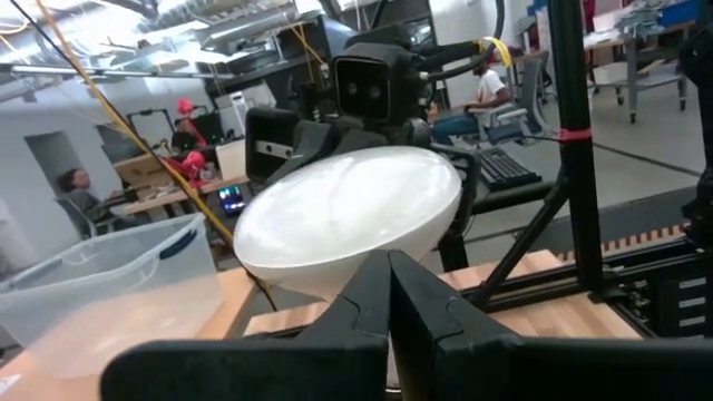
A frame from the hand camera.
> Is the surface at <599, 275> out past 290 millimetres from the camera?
Yes.
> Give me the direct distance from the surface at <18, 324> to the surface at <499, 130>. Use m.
3.214
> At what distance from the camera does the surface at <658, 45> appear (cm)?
416.7
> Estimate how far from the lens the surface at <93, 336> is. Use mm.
795
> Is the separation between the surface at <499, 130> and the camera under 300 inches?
Yes.
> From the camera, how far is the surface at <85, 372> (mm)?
851
